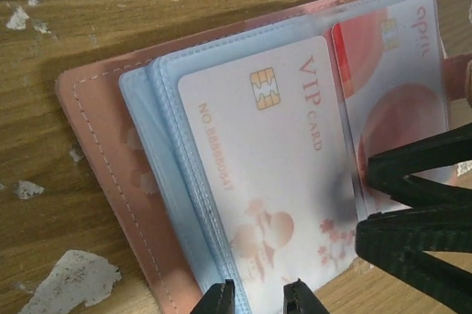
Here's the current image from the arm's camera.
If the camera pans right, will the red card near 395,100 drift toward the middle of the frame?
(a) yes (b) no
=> a
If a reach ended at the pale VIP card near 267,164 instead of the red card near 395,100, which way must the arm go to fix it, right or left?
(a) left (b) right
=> b
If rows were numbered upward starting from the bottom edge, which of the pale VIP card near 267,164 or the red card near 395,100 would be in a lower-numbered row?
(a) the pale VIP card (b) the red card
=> a
